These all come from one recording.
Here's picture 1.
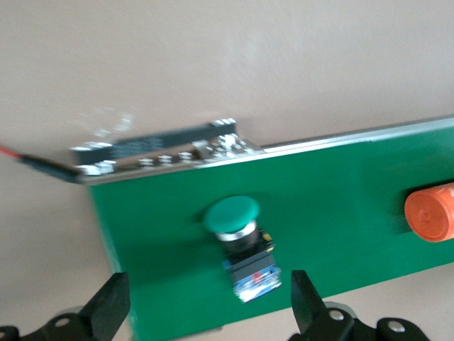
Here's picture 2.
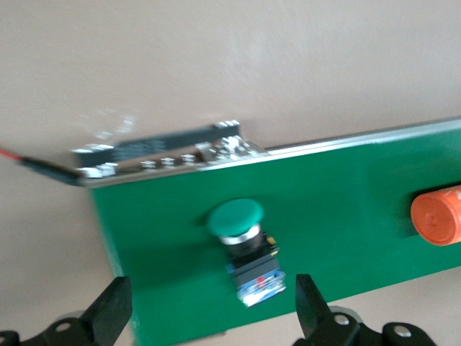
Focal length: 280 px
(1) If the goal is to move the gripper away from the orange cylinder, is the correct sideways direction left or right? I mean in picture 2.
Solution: left
